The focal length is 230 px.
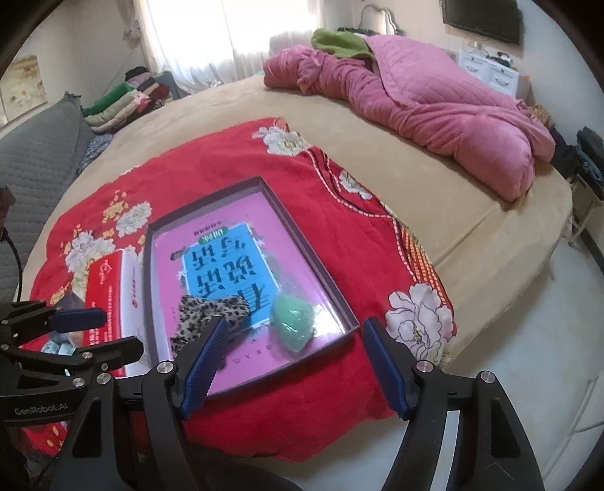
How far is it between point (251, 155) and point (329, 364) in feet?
1.399

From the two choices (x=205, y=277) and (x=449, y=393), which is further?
(x=205, y=277)

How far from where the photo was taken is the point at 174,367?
0.074 m

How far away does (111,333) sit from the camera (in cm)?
17.9

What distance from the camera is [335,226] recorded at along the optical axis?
0.323 meters

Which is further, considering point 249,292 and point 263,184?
point 263,184

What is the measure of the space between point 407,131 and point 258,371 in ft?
1.926

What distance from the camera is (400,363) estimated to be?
7.9 centimetres

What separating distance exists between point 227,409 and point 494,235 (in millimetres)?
465

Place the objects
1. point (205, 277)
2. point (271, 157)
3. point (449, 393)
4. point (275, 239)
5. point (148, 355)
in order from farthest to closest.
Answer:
point (271, 157) → point (275, 239) → point (205, 277) → point (148, 355) → point (449, 393)

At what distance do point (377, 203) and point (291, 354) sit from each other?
0.247 meters

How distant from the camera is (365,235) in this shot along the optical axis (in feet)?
1.039

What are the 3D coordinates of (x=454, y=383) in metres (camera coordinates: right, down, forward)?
(0.062, 0.049, 0.067)

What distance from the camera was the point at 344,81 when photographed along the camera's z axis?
0.618m

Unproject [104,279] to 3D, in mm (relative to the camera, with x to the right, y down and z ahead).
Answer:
(-244, 27, 219)

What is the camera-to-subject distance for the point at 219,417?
203mm

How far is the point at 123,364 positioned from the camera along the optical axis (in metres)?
0.109
